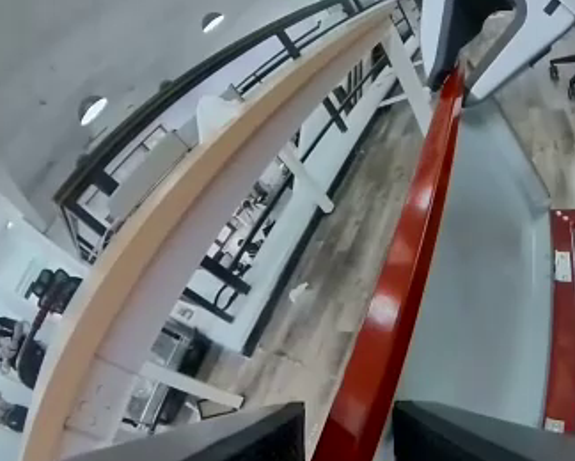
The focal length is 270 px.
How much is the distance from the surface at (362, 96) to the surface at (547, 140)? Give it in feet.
6.1 ft
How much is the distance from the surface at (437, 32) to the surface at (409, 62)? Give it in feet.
2.6 ft
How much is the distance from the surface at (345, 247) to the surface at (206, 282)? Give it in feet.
3.1 ft
